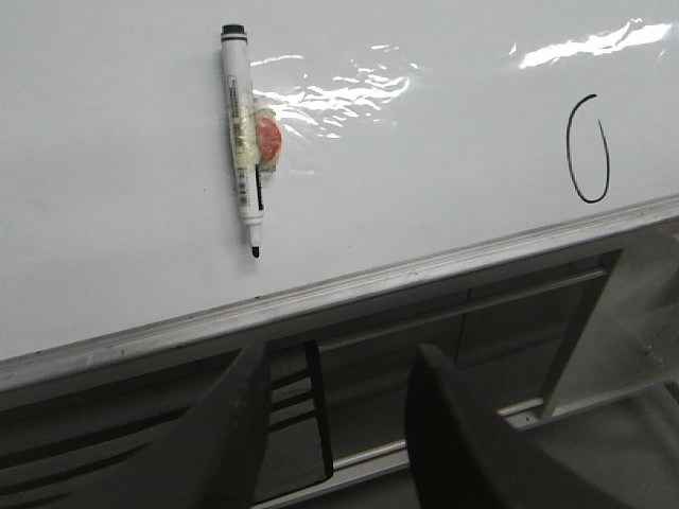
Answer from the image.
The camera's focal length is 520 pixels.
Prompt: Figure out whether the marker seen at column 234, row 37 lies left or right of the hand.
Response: Left

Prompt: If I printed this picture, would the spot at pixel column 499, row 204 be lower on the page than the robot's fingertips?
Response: No

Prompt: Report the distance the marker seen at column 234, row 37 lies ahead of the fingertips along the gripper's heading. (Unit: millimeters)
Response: Roughly 214mm

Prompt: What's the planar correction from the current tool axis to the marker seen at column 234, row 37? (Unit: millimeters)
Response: Left 55mm, then up 71mm

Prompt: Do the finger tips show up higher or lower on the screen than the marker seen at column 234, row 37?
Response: Lower

